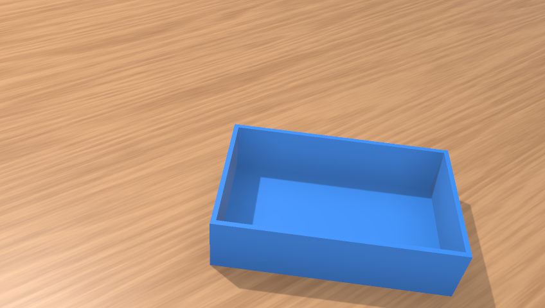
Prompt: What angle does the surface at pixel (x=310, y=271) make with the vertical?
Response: ~0°.

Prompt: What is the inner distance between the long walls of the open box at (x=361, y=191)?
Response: ~4 in.

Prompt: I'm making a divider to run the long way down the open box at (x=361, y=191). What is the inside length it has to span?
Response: ~7 in.

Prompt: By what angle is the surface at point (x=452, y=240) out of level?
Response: ~90°.

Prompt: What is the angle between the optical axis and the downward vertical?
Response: ~48°.

